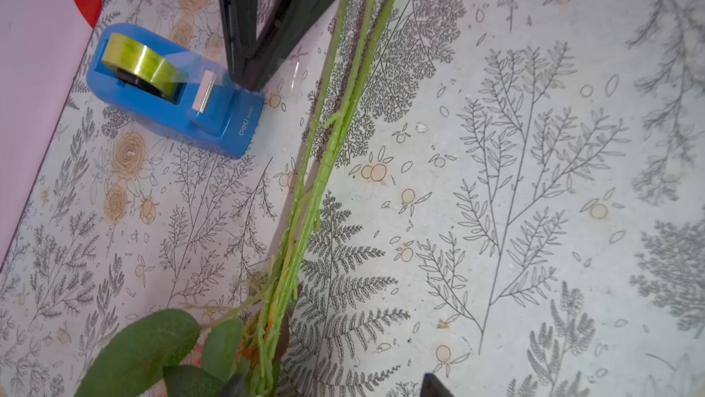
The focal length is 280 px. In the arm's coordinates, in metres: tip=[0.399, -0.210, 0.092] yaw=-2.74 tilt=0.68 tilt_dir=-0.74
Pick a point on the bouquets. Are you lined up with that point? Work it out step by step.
Bouquets: pixel (315, 182)
Going straight down, the gripper lands at: (378, 333)
Offset right in the picture: about -0.034 m
Offset up in the picture: about 0.085 m
Picture right, in the arm's axes = (cos(yaw), sin(yaw)) = (cos(-2.74), sin(-2.74)) = (-0.920, -0.391)
Picture up, in the arm's axes = (-sin(yaw), cos(yaw)) = (0.391, -0.920)
Move = offset right * picture right + offset up * picture up = -0.034 * (-0.920, -0.391) + 0.085 * (0.391, -0.920) = (0.065, -0.065) m
New position = tip + move = (0.399, -0.210) + (0.065, -0.065) = (0.464, -0.275) m
Distance to move = sqrt(0.065^2 + (-0.065)^2) = 0.092 m
Lined up (within 0.02 m)? 0.092 >= 0.02, so no
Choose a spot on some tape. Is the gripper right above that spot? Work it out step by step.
Tape: pixel (141, 64)
Going straight down, the gripper lands at: (378, 333)
Offset right in the picture: about -0.136 m
Offset up in the picture: about 0.155 m
Picture right, in the arm's axes = (cos(yaw), sin(yaw)) = (cos(-2.74), sin(-2.74)) = (-0.920, -0.391)
Picture up, in the arm's axes = (-sin(yaw), cos(yaw)) = (0.391, -0.920)
Move = offset right * picture right + offset up * picture up = -0.136 * (-0.920, -0.391) + 0.155 * (0.391, -0.920) = (0.186, -0.089) m
New position = tip + move = (0.399, -0.210) + (0.186, -0.089) = (0.585, -0.299) m
Distance to move = sqrt(0.186^2 + (-0.089)^2) = 0.206 m
Lined up (within 0.02 m)? 0.206 >= 0.02, so no
